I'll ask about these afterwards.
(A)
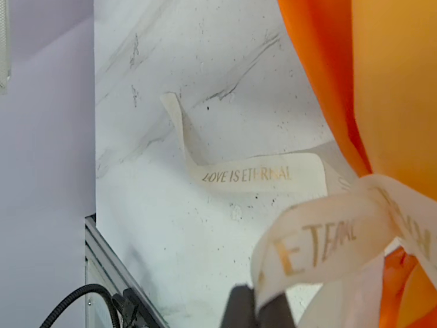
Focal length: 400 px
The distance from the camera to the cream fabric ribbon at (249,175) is 32 cm.
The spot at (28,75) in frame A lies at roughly 65 cm from the camera.
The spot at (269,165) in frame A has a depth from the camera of 30 cm.
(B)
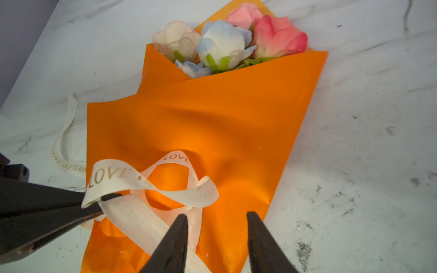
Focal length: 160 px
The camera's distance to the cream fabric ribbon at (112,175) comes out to 11 cm.
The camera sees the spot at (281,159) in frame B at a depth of 17 cm.
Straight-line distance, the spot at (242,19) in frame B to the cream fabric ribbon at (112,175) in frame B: 24 cm.
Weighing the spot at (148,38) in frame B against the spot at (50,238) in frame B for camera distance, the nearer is the spot at (50,238) in frame B.
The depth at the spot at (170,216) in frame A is 48 cm.
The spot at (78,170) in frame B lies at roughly 29 cm from the camera.
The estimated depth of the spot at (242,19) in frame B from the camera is 22 cm.
